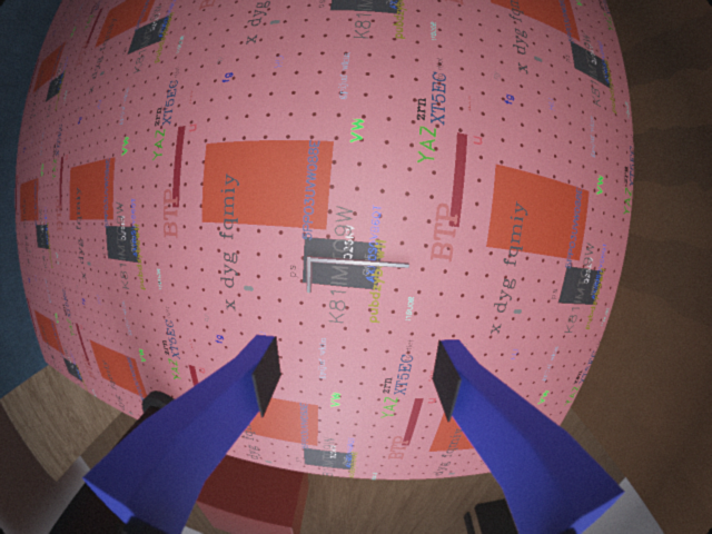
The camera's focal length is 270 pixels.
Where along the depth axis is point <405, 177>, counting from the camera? 213 mm
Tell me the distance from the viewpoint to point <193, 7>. 168 mm
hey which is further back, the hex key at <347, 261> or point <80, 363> point <80, 363>
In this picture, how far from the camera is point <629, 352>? 305 mm
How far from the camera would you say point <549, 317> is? 238 mm
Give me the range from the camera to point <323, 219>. 224 mm
